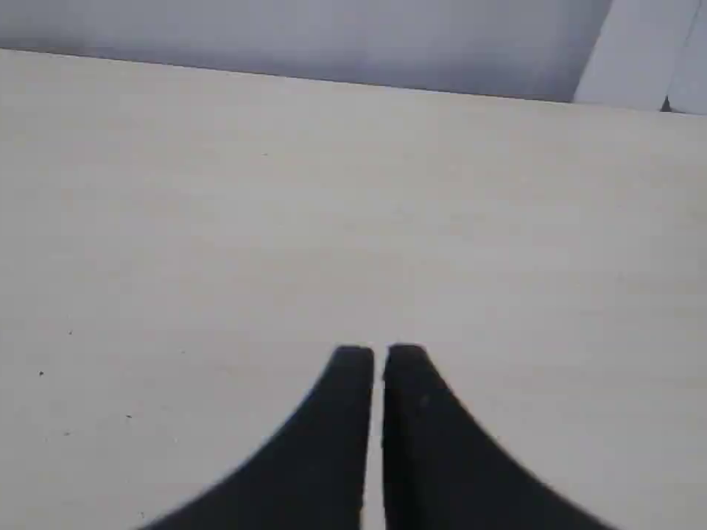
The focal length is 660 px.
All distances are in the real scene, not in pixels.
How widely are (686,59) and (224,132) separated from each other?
500 mm

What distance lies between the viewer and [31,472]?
28.5 centimetres

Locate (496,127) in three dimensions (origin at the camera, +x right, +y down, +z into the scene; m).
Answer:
(0.140, -0.135, 0.640)

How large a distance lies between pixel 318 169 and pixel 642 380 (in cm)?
28.5

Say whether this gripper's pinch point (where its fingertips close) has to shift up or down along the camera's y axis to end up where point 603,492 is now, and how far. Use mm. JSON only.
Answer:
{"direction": "down", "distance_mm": 82}

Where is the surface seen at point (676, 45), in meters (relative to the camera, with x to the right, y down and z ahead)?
(0.343, -0.234, 0.691)

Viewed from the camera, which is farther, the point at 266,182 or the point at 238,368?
the point at 266,182

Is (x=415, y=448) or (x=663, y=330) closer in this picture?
(x=415, y=448)

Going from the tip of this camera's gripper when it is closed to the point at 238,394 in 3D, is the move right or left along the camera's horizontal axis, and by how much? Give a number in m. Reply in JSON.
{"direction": "left", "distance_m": 0.062}

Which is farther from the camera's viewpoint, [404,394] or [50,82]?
[50,82]

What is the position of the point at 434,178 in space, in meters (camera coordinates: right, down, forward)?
(0.066, -0.071, 0.540)

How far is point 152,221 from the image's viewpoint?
0.443 meters

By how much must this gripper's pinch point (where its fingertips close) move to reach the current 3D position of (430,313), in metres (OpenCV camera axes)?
(0.042, 0.006, 0.278)

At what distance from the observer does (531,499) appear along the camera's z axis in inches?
2.73

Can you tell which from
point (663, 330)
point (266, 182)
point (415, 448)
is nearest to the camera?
point (415, 448)

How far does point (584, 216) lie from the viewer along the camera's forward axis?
0.518 metres

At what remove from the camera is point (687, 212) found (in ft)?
1.781

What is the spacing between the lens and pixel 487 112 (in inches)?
26.31

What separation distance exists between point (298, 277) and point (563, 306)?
0.558 ft

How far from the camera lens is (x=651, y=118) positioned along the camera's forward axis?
2.330ft

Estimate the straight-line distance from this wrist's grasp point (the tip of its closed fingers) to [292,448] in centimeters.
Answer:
4.3

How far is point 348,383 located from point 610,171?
1.804 ft

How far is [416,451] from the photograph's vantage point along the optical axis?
0.081 m

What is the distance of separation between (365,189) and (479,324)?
163 mm

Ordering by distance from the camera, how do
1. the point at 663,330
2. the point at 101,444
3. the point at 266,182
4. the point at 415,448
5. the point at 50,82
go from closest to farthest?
the point at 415,448 → the point at 101,444 → the point at 663,330 → the point at 266,182 → the point at 50,82

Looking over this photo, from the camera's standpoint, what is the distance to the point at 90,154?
1.655ft

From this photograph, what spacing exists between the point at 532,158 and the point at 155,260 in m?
0.349
